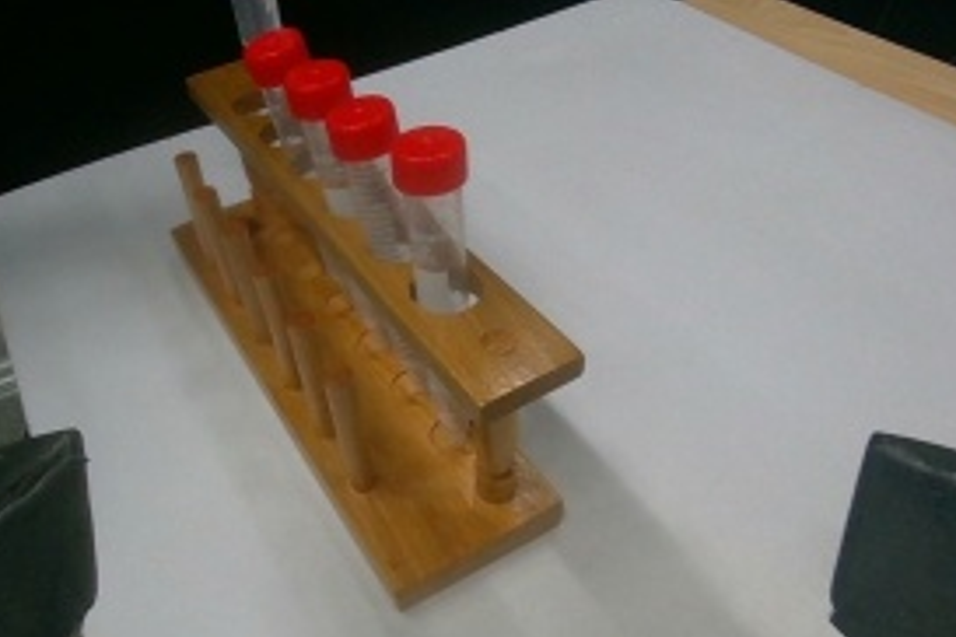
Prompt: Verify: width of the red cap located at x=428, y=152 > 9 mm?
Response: yes

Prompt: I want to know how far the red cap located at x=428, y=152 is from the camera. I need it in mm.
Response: 199 mm

